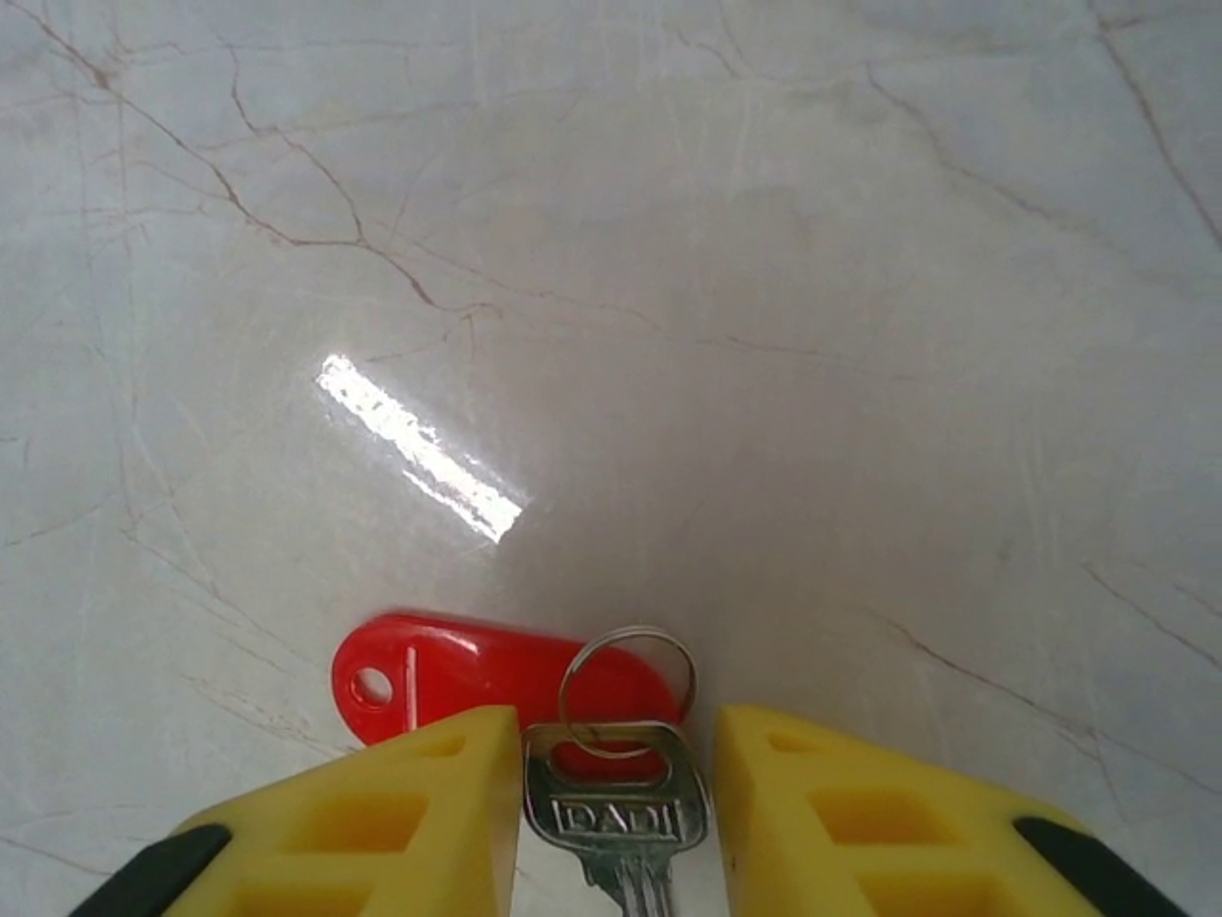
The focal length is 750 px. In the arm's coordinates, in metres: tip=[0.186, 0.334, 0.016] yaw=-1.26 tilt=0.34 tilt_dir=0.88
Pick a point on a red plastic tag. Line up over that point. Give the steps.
Red plastic tag: at (459, 675)
Where the gripper would land: (615, 739)
Offset right in the picture ≈ -0.021 m
Offset up in the picture ≈ 0.007 m
Picture right, in the arm's axes = (cos(yaw), sin(yaw)) = (cos(-1.26), sin(-1.26)) = (0.306, -0.952)
Picture up, in the arm's axes = (-sin(yaw), cos(yaw)) = (0.952, 0.306)
Move = offset right × picture right + offset up × picture up = -0.021 × (0.306, -0.952) + 0.007 × (0.952, 0.306) = (0.000, 0.022) m
Goal = tip + move = (0.186, 0.334) + (0.000, 0.022) = (0.186, 0.356) m
Distance to move = √(0.000² + 0.022²) = 0.022 m
Lined up before moving (within 0.02 m)? 0.022 ≥ 0.02, so no
